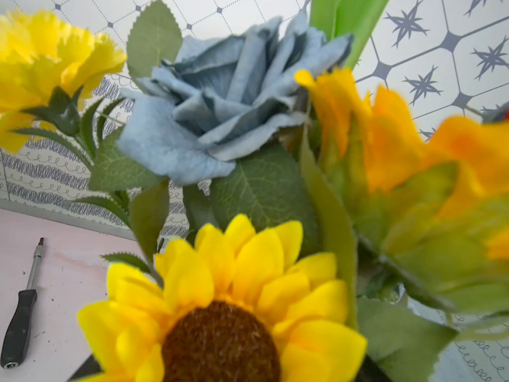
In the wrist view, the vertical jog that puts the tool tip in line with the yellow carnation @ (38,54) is 87 mm up.
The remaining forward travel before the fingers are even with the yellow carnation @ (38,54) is 42 mm.
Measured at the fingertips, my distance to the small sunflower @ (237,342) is 30 mm.
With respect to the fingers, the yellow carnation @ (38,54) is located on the left.
